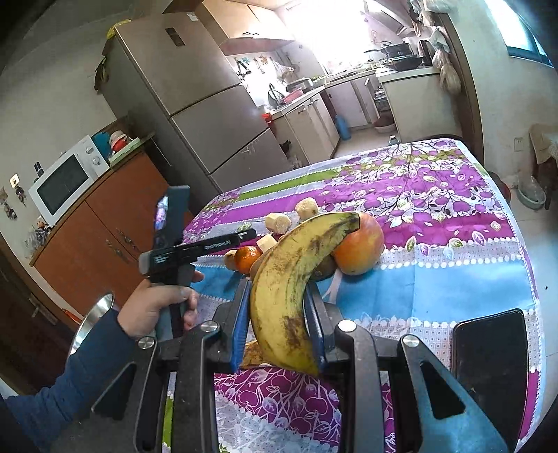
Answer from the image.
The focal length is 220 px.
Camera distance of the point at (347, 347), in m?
It's about 0.070 metres away.
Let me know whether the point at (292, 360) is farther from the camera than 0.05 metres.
yep
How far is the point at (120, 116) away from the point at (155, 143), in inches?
I get 15.1 inches.
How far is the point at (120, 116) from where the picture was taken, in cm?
The camera is 88.6 centimetres from the point at (120, 116).
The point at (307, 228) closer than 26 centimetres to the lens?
yep
